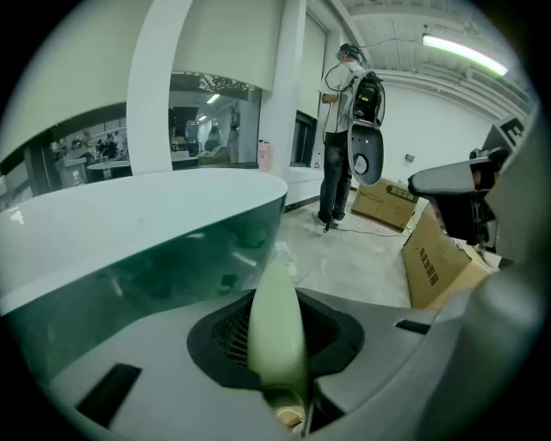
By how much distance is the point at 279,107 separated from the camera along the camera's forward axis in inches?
33.96

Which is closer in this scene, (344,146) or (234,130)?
(344,146)

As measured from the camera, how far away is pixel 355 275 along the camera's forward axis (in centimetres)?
74.3

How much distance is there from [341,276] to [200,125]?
4.887ft

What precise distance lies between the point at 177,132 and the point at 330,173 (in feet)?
4.06

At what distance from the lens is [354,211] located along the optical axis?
1.56 metres

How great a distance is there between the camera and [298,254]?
0.88m

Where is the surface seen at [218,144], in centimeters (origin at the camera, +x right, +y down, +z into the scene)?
(-50.0, -67.4, 97.9)

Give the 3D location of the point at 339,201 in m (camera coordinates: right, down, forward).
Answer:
(0.596, -0.186, 1.142)

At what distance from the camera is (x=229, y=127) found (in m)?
0.96

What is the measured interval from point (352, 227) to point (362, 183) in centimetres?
59.3

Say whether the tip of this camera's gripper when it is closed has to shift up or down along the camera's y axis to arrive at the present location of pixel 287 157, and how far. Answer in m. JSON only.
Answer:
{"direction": "up", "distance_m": 0.608}

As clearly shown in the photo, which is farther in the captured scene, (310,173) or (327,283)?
(310,173)

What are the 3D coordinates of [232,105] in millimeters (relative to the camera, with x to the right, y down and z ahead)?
(-376, -998, 864)

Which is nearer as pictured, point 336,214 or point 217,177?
point 217,177

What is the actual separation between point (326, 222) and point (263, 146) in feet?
2.79

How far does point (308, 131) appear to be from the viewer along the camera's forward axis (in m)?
1.52

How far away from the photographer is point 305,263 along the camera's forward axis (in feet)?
2.69

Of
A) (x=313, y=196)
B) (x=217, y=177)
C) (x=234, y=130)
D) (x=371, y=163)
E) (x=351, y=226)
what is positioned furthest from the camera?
(x=313, y=196)

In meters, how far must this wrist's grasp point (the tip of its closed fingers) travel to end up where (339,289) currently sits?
0.73

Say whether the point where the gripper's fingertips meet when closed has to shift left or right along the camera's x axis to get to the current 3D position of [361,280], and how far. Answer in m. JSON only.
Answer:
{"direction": "right", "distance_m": 0.539}

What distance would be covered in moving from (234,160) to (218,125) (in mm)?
355

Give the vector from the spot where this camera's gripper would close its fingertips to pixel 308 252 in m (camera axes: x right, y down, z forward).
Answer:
(0.227, 0.170, 0.797)

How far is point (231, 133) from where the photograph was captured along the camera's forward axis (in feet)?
3.29

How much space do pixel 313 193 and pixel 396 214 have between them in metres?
1.09

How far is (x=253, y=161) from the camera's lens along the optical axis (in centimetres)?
130.0

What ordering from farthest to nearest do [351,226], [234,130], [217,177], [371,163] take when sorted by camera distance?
1. [351,226]
2. [234,130]
3. [371,163]
4. [217,177]
